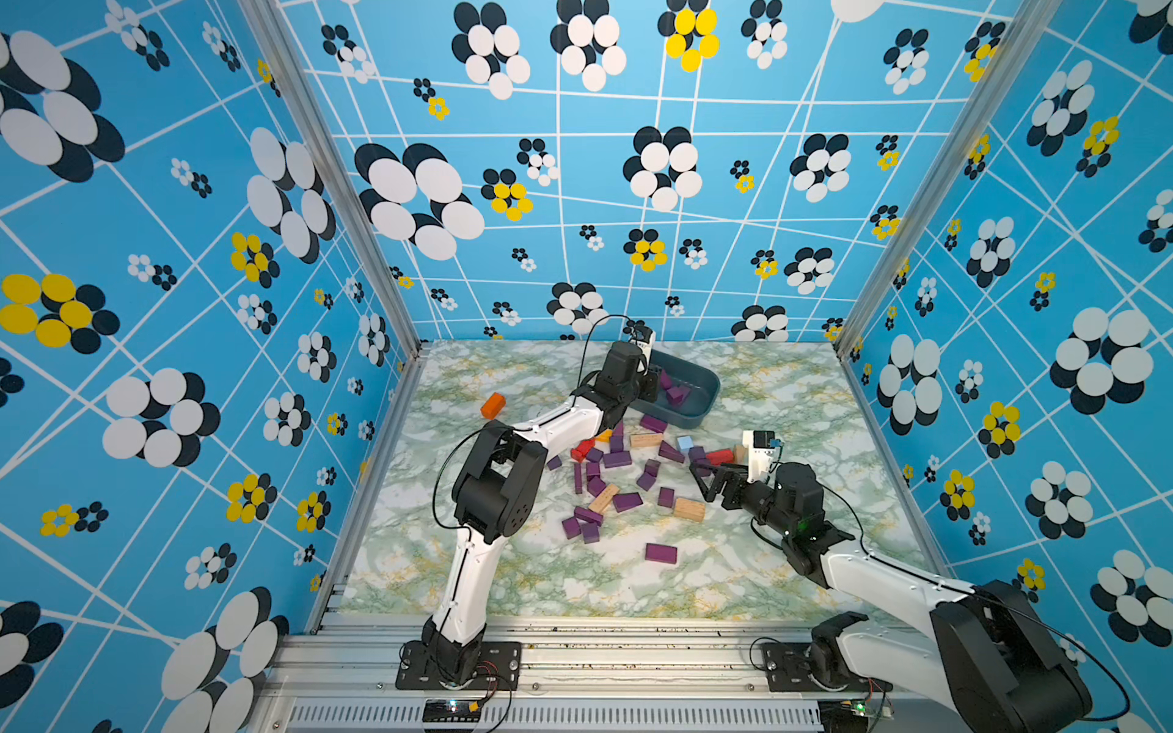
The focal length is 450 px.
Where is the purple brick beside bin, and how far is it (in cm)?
(649, 423), 106.0 cm
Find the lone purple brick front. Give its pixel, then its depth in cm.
(666, 553), 86.6 cm
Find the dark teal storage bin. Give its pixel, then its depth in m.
(704, 383), 1.103 m
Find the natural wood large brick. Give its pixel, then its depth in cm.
(684, 508), 90.5 cm
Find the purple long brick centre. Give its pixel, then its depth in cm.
(623, 502), 93.7 cm
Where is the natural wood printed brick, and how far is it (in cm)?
(639, 440), 102.5 cm
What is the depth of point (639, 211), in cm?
97.1
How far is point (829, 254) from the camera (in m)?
1.05
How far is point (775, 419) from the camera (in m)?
1.07
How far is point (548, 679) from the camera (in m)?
0.74
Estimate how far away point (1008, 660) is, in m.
0.44
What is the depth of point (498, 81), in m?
0.79
